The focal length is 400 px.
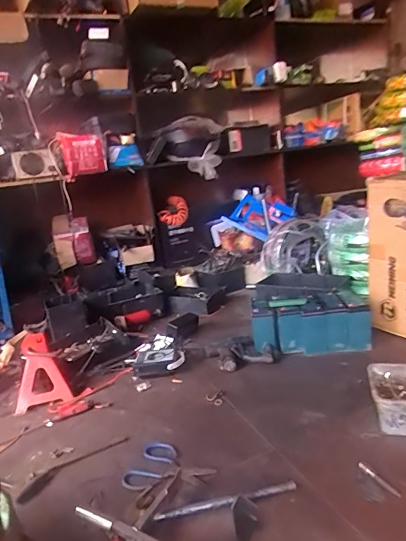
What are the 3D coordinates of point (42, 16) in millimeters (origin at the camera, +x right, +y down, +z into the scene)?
(-934, -1478, 2318)

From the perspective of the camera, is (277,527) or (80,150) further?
(80,150)

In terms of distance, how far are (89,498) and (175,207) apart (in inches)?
82.47

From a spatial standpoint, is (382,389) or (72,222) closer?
(382,389)

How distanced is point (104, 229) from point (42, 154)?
0.585 meters

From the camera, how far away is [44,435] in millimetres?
1148

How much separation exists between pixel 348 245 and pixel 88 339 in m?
1.194

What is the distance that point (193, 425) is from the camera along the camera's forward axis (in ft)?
3.666

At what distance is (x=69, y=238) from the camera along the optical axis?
2.373m

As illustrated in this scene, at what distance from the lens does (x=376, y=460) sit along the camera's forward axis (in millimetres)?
872

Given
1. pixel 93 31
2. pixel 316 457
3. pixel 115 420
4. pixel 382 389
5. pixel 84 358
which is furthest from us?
pixel 93 31

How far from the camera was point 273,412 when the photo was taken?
110.7 centimetres

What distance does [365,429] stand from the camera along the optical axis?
97.0cm

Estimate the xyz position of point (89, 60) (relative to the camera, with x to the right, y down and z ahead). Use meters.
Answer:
(-0.707, -1.309, 2.481)

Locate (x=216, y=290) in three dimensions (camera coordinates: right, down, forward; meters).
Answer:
(0.072, 0.103, 2.081)

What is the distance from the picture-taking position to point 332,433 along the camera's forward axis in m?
0.974

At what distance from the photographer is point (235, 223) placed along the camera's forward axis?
268.6 cm

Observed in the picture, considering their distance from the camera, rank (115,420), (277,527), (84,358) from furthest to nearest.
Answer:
(84,358) → (115,420) → (277,527)

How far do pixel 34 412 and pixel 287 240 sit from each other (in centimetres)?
141.2

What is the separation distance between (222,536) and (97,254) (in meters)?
2.016

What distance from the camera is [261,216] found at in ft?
8.709

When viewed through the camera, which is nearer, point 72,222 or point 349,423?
point 349,423

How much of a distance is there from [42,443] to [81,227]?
1.565 m
